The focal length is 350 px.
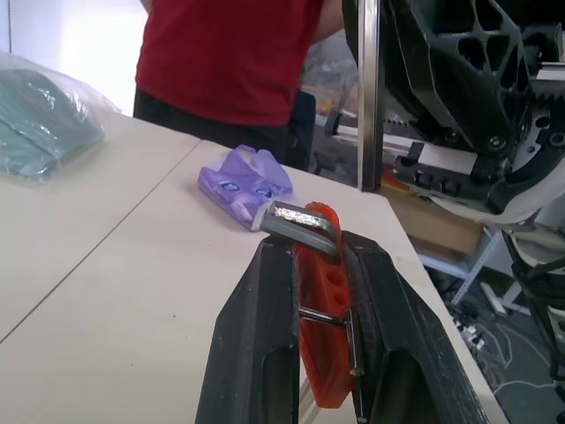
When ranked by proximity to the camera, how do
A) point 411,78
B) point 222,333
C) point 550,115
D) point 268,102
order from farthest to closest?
point 268,102
point 550,115
point 411,78
point 222,333

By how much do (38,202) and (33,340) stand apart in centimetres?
18.2

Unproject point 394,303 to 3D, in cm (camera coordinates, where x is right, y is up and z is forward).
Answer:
(2.1, -1.7, 6.7)

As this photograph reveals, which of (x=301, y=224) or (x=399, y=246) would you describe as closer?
(x=301, y=224)

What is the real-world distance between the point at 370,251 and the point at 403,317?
2.1 cm

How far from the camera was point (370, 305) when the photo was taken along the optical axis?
0.217ft

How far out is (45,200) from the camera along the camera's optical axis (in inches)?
14.26

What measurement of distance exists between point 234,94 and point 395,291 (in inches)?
31.28

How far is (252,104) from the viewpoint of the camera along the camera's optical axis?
0.813 meters

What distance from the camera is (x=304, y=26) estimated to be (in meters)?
0.777

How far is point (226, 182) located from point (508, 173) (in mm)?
369

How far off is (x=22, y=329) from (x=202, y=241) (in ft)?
0.594

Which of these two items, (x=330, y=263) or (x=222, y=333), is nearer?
(x=222, y=333)

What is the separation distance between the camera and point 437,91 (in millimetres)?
87

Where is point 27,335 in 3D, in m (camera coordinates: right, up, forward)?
(-0.171, -0.081, 0.229)

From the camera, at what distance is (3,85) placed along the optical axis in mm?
392

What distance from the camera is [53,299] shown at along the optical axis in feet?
0.849

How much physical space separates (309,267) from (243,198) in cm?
34.6

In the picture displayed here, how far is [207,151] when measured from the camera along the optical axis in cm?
65.7

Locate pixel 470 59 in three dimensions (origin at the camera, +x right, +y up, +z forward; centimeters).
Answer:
(4.7, 3.9, 8.7)

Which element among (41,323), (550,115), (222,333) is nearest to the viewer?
(222,333)

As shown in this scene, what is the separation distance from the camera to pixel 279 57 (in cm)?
78.8

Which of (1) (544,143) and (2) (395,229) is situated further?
(2) (395,229)
